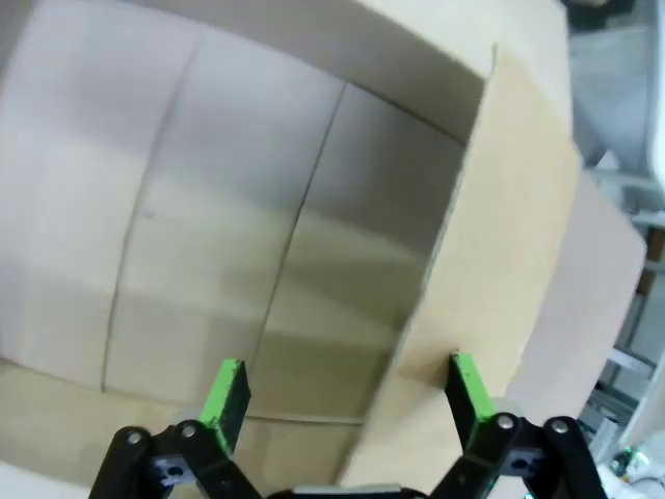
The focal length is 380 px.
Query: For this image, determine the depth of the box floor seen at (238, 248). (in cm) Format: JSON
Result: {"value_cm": 23.5}
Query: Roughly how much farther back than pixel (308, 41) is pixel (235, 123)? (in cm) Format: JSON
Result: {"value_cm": 3.1}
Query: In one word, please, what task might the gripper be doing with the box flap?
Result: Folding
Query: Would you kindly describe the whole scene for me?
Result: The camera looks down into an open cardboard box that has nothing in it. Two black gripper fingers with bright green tips reach in from the lower edge, one of them over a flap on the right. A cluttered, blurry background is visible along the right side.
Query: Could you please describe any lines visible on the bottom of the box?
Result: Two dark seams run across the bottom, dividing it into panels.
